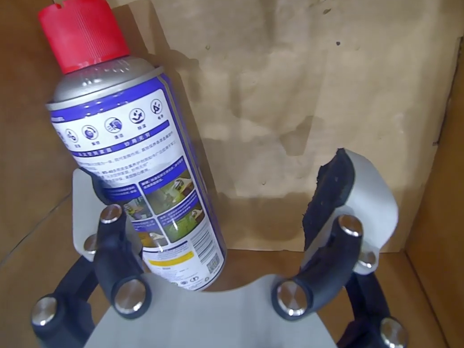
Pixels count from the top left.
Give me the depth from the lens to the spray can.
around 89 mm
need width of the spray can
around 53 mm
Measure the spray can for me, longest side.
around 179 mm
